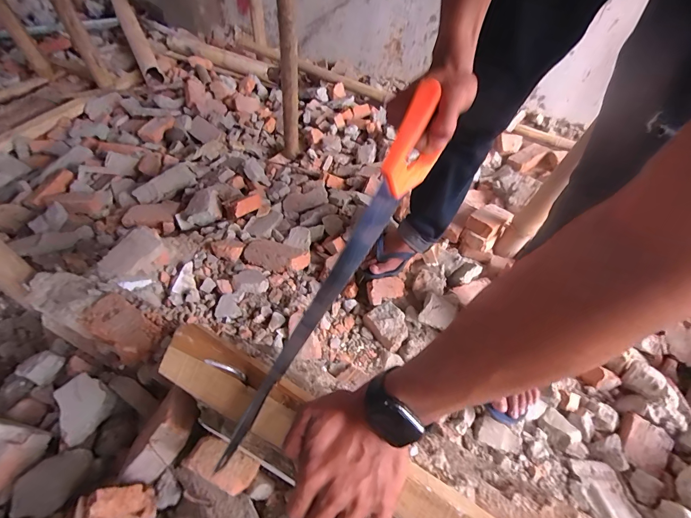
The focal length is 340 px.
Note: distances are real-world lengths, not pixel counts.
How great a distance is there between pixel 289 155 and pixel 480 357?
125.6 cm

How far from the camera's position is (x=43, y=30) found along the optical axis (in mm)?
1529

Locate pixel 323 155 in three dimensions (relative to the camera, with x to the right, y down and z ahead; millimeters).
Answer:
(-88, -417, 1362)

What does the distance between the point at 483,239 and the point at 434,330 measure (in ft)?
1.04

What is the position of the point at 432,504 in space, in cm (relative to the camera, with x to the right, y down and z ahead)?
(7.9, 22.1, 30.4)

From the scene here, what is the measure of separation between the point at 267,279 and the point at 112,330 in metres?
0.34

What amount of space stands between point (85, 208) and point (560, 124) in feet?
6.40

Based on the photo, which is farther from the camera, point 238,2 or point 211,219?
point 238,2

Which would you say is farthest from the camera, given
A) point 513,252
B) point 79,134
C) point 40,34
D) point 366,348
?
point 40,34

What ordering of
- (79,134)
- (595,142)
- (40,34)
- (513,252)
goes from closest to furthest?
(595,142) < (513,252) < (79,134) < (40,34)

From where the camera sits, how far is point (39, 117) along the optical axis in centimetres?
125.7

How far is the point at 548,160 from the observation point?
1279mm

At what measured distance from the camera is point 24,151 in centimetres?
114.9

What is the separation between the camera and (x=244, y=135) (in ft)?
4.73

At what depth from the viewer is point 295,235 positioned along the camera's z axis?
37.62 inches

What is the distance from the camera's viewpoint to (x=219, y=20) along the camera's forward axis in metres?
1.96

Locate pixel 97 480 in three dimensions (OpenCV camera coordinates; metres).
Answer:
(-0.355, 0.317, 0.489)

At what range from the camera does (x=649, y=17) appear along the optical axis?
417mm

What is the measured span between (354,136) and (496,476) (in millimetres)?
1301

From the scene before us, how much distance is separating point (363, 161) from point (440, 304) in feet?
2.37

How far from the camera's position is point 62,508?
45.1 centimetres

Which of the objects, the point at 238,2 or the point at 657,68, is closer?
the point at 657,68

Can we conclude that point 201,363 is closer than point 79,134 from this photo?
Yes
